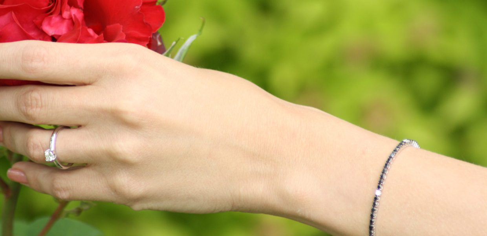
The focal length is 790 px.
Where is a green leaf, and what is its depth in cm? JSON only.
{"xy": [188, 44], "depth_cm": 44.9}
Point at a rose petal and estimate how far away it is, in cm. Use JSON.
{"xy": [57, 25], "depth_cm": 40.7}
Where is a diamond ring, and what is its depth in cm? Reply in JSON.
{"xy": [52, 150], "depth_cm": 41.9}
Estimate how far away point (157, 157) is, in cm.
42.9
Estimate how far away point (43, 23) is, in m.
0.406
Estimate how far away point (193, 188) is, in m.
0.441
